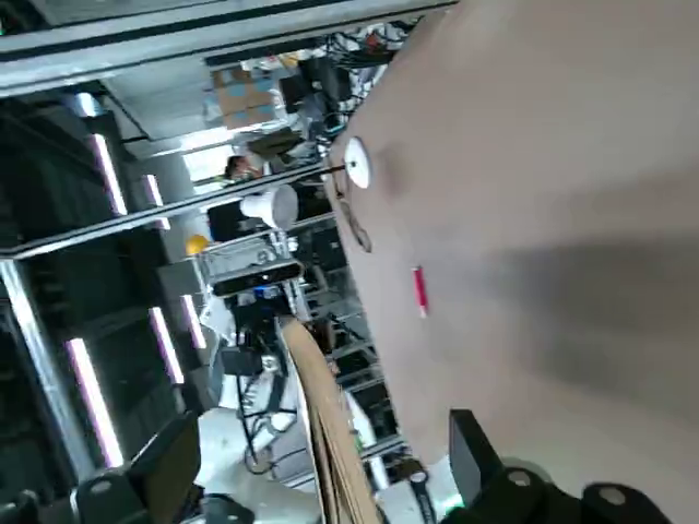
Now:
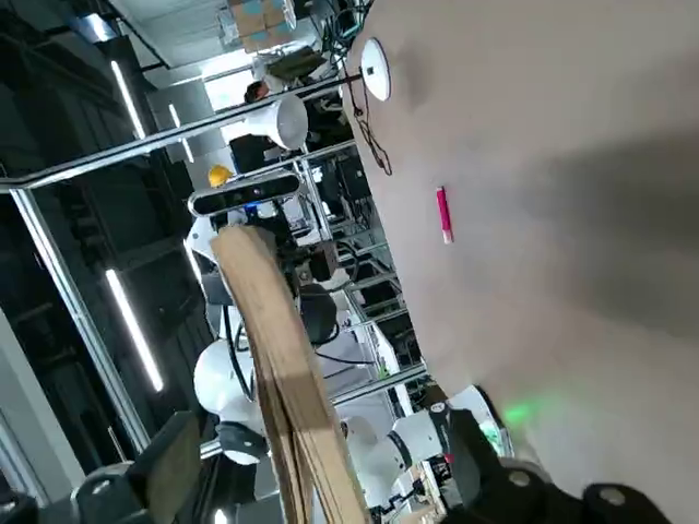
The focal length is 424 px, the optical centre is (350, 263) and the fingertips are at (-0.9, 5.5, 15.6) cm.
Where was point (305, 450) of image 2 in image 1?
[344, 485]
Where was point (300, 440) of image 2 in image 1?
[339, 475]
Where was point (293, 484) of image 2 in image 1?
[332, 507]
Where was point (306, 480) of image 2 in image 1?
[341, 506]
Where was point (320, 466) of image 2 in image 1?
[354, 498]
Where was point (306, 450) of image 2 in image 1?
[344, 486]
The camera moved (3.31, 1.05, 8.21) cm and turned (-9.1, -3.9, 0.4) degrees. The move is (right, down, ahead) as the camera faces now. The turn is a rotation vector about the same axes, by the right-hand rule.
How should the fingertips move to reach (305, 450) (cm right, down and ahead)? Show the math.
Same point in image 1: (344, 485)
Lens distortion: small
Corrected for the turn = (344, 485) rotated by (9.1, 3.9, -0.4) degrees = (374, 405)
Shift in x = 374 - 305 = 69 px
Pixels from centre = 374 - 350 = 24 px
Depth = (focal length * move right - pixels from centre * move ahead) / shift = (424 * 3.31 - 24 * 8.21) / 69 = (1403.44 - 197.04) / 69 = 1206.4 / 69 = 17.5 cm
Right of the camera = (x - centre x) * depth / focal length = (305 - 350) * 17.5 / 424 = -1.9 cm
Down from the camera = (y - centre y) * depth / focal length = (450 - 263) * 17.5 / 424 = 7.7 cm
From the fingertips = (right, down, depth) - fingertips = (-1.9, 7.7, 17.5) - (-0.9, 5.5, 15.6) = (-1.0, 2.2, 1.9) cm
Would the fingertips close on that exact spot? no
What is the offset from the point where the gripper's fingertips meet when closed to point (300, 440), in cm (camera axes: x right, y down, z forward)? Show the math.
Same point in image 1: (339, 475)
Lens distortion: small
Corrected for the turn = (339, 475) rotated by (9.1, 3.9, -0.4) degrees = (369, 396)
Shift in x = 369 - 300 = 69 px
Pixels from centre = 369 - 350 = 19 px
Depth = (focal length * move right - pixels from centre * move ahead) / shift = (424 * 3.31 - 19 * 8.21) / 69 = (1403.44 - 155.99) / 69 = 1247.45 / 69 = 18.1 cm
Right of the camera = (x - centre x) * depth / focal length = (300 - 350) * 18.1 / 424 = -2.1 cm
Down from the camera = (y - centre y) * depth / focal length = (440 - 263) * 18.1 / 424 = 7.6 cm
From the fingertips = (right, down, depth) - fingertips = (-2.1, 7.6, 18.1) - (-0.9, 5.5, 15.6) = (-1.2, 2.1, 2.5) cm
Would the fingertips close on that exact spot? no
